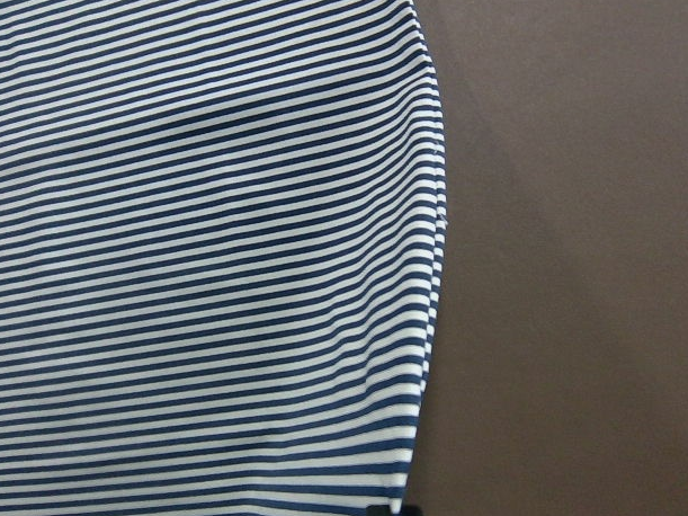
Would the surface at (420, 323) be more than 15 inches from the camera in this shot?
A) No B) Yes
A
Would the surface at (347, 483) be more than 10 inches from the camera in this shot?
A) Yes B) No
B
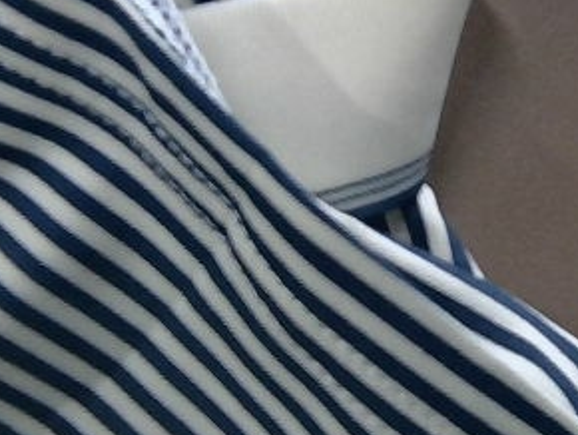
Would the surface at (80, 324) be more than 3.6 inches from the camera in this shot?
A) No B) Yes
B
Would the surface at (327, 308) be more than 3 inches from the camera in this shot?
A) Yes B) No
A
